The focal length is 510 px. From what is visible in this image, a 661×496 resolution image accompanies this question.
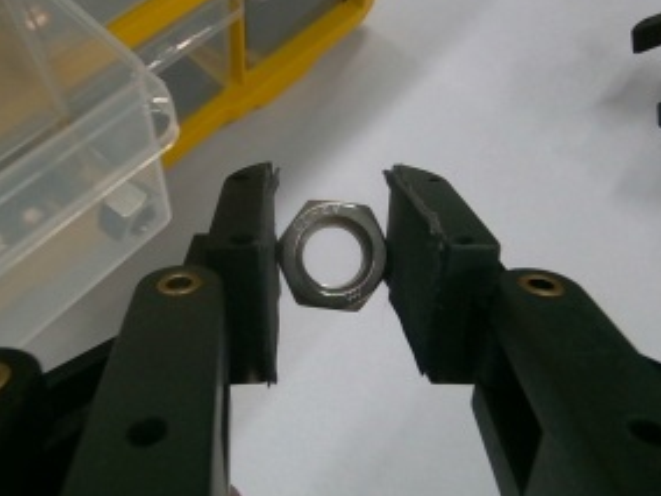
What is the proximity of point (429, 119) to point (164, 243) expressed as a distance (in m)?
0.214

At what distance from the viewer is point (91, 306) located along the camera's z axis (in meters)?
0.290

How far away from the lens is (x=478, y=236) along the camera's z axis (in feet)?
0.276

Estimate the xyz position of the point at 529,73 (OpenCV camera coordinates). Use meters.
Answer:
(0.161, -0.142, 0.421)

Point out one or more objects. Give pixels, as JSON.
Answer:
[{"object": "steel hex nut", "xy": [333, 254]}]

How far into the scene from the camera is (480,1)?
1.484 feet

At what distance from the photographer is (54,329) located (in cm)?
28.1

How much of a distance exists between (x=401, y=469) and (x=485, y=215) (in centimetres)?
17.6

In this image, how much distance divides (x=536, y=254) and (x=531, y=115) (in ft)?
0.401

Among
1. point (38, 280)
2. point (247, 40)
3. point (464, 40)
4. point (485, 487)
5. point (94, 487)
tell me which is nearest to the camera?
point (94, 487)

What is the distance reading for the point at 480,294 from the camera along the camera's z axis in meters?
0.084

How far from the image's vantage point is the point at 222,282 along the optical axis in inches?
3.11

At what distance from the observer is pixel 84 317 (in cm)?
28.6

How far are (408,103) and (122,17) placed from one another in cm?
22.3

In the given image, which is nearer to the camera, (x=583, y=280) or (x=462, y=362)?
(x=462, y=362)

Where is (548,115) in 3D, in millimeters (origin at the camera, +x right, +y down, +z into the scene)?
(169, -103, 403)

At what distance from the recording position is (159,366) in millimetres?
61

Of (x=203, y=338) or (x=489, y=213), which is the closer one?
(x=203, y=338)
